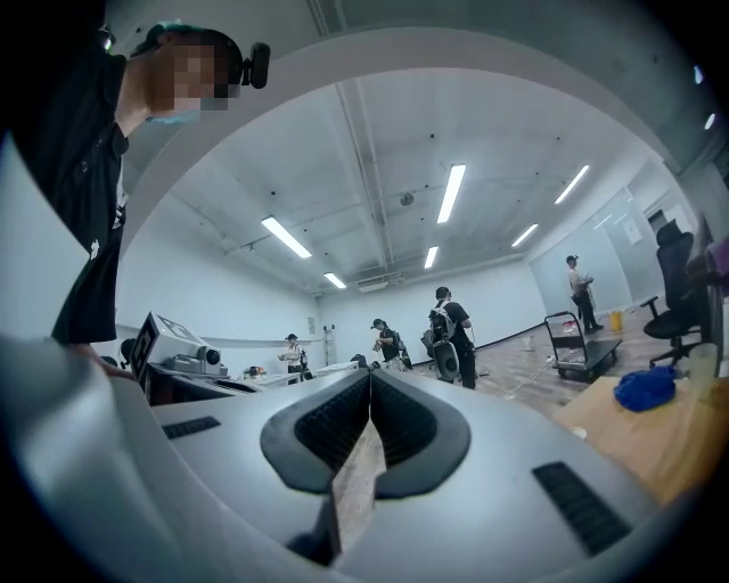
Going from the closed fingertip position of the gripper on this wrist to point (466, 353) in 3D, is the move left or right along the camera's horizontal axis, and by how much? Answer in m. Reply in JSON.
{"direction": "right", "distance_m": 1.193}

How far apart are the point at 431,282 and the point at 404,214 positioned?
2957 millimetres

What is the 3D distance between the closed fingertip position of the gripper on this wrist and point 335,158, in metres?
2.69

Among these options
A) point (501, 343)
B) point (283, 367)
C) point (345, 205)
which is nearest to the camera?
point (345, 205)

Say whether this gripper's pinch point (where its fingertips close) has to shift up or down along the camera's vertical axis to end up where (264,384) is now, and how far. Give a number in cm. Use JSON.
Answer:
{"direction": "down", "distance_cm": 133.2}

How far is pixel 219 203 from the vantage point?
6.582 ft

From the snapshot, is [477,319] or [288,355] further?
[477,319]

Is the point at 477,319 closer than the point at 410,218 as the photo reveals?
No

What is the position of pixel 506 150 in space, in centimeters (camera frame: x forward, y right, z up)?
(223.5, 266.1, 261.5)

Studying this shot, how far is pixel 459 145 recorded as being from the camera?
2.16m

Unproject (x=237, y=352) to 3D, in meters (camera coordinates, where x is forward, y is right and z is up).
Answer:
(2.595, -2.429, -1.235)

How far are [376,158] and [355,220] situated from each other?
55.90 inches

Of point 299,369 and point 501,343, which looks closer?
point 299,369

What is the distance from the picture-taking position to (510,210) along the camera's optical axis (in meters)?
4.01

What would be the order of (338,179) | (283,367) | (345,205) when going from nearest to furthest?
(338,179)
(345,205)
(283,367)

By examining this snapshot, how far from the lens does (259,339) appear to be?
124.54 inches

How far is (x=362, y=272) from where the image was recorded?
5644mm

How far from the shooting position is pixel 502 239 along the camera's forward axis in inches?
211.24

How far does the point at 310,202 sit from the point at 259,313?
2552 millimetres

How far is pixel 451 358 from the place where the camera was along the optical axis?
1790 mm

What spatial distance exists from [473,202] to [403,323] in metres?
4.13

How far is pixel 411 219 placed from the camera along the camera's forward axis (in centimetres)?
381.7

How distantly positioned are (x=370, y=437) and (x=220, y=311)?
118.18 inches

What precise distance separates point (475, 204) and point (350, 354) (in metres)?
5.85

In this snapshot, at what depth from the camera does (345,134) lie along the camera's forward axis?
1.73 metres

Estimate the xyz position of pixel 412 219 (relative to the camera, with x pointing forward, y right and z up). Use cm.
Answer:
(382.8, 104.4, 157.8)

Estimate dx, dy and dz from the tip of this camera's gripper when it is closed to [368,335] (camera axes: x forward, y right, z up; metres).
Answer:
(5.560, -0.001, -1.629)
